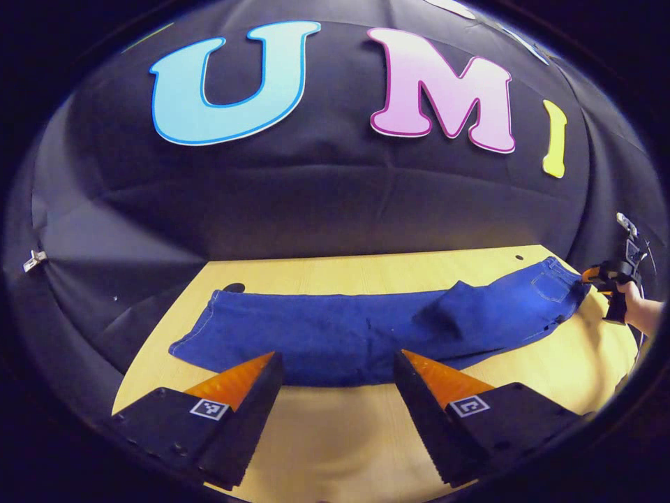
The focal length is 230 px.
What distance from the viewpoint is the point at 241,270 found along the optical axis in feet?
1.791

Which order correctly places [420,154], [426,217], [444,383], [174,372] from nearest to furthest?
[444,383] → [174,372] → [420,154] → [426,217]

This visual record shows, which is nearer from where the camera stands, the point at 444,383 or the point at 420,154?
the point at 444,383

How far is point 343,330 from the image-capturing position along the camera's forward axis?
1.121 ft

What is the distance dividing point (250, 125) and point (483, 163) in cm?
47.7

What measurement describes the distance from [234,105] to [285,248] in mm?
385

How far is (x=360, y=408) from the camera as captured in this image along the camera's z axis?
0.687ft

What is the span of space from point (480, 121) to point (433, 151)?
144mm

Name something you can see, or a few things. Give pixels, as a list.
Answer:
- wooden table [338, 434]

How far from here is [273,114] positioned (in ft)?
0.984

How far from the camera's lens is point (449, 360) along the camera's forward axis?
0.824ft

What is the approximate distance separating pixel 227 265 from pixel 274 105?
473 mm

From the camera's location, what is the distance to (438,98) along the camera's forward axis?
0.930ft

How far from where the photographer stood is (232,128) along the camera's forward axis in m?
0.303

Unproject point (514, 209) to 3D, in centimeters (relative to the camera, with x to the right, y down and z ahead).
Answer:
(49.9, -13.5, 46.7)

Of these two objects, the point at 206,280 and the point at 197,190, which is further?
the point at 206,280

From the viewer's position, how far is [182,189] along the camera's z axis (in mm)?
378

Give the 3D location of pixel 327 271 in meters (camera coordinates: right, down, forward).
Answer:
(-0.017, 0.054, 0.527)
